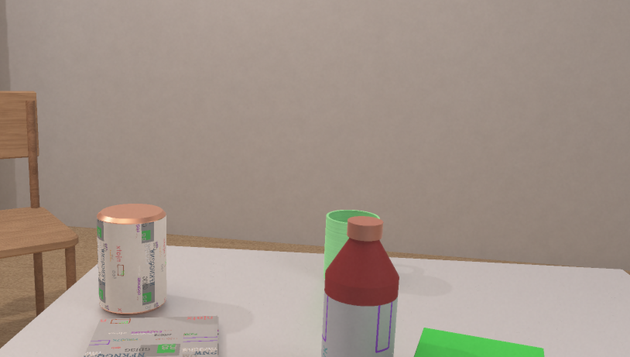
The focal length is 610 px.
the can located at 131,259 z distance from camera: 65.1 centimetres.
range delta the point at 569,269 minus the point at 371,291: 38.9 centimetres.
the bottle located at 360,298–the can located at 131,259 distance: 28.4 centimetres.
